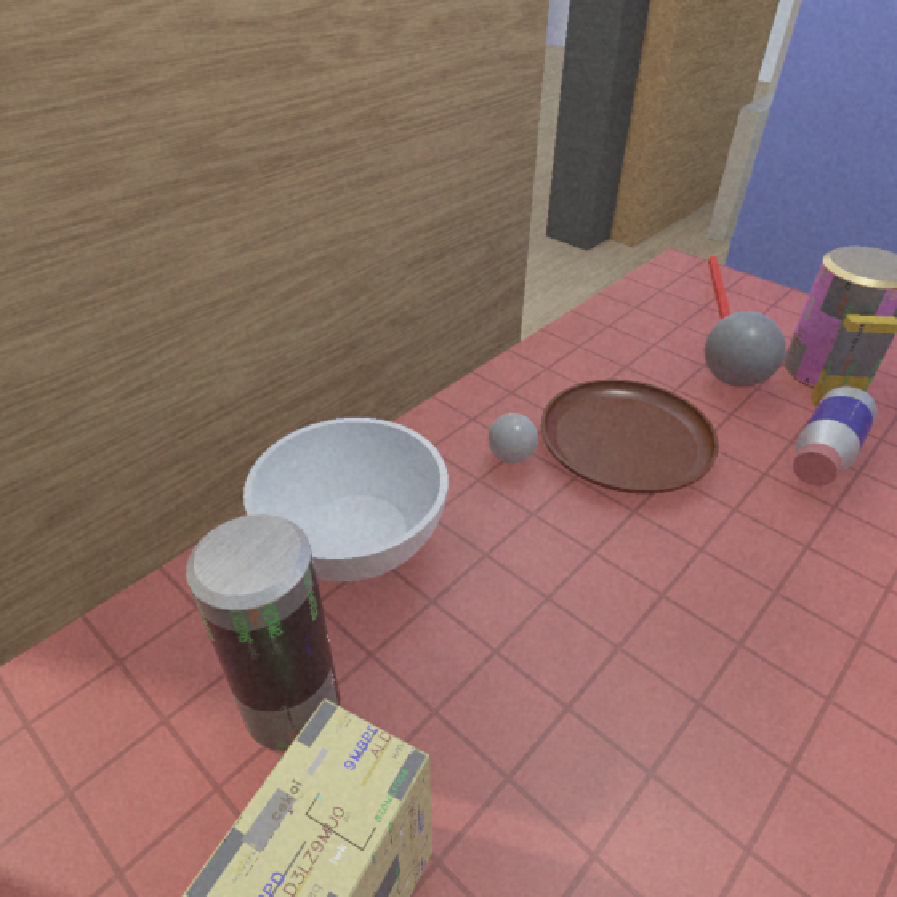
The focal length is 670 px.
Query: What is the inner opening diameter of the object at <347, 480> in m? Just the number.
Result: 0.123
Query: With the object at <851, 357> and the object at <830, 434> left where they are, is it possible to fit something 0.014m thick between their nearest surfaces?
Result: yes
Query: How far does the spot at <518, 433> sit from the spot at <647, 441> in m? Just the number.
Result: 0.118
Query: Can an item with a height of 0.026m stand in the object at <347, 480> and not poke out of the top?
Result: yes
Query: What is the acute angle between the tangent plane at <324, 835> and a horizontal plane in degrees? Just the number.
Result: 0
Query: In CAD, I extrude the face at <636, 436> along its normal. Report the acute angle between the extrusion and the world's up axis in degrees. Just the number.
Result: 0
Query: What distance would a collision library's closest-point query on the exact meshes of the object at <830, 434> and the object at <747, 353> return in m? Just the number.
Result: 0.044
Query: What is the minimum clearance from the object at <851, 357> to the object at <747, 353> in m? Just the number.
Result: 0.032
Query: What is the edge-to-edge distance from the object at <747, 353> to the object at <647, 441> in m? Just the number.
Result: 0.046
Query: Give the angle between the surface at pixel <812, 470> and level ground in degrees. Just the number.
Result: 90
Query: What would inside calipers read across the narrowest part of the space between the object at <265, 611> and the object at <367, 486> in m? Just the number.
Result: 0.038
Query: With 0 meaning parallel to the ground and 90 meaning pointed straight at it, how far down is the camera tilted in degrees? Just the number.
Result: 41
